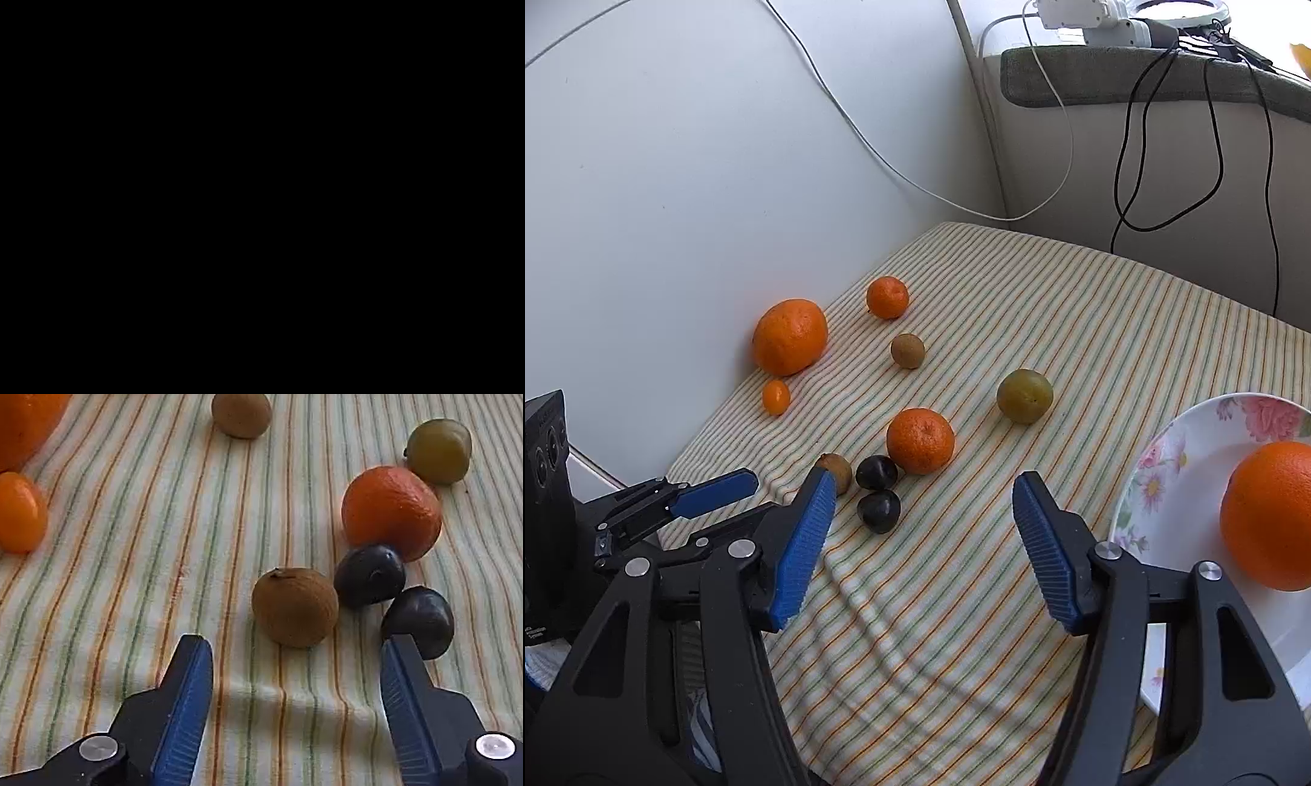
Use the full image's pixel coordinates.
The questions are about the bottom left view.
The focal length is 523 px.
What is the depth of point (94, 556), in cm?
16.9
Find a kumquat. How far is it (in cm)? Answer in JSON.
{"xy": [15, 511], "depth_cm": 15.4}
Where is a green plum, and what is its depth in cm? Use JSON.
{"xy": [439, 450], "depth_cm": 23.9}
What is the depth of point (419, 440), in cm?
24.4
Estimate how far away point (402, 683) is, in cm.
9.7
